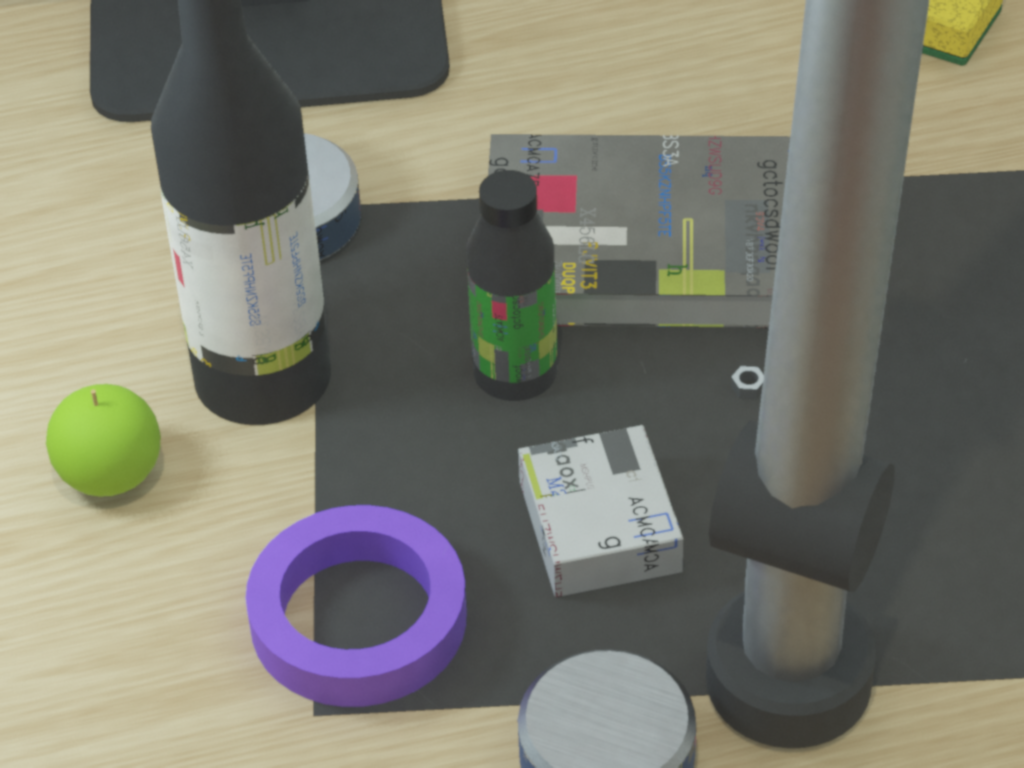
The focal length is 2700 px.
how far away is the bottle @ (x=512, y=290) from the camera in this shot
Approximately 141 cm.
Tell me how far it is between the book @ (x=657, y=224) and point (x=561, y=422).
About 14 cm.
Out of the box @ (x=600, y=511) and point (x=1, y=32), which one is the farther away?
The farther one is point (x=1, y=32).
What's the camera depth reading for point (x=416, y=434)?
146 cm from the camera.
